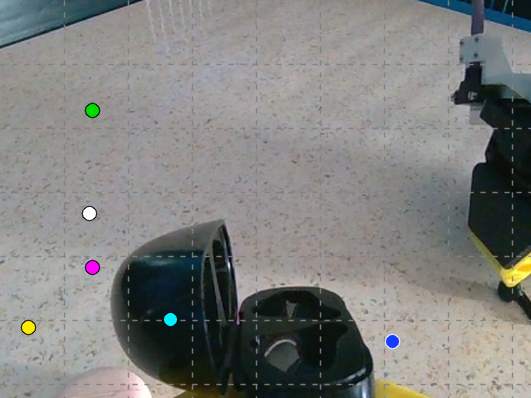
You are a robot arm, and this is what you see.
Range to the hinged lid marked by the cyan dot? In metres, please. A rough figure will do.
around 0.06 m
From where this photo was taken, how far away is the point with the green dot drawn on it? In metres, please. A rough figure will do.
around 0.46 m
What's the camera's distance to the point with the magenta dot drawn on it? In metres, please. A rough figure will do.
around 0.32 m
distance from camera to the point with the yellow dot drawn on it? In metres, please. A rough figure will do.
around 0.28 m
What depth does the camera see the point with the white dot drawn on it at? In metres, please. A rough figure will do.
around 0.36 m
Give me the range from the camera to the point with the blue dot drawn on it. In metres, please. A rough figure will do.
around 0.27 m
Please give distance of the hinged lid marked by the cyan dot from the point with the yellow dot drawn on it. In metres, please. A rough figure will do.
around 0.26 m
